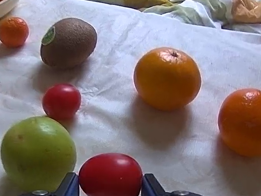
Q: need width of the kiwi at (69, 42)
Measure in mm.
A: 47 mm
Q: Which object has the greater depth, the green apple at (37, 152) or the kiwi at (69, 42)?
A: The kiwi
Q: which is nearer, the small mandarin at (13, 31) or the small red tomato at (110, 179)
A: The small red tomato
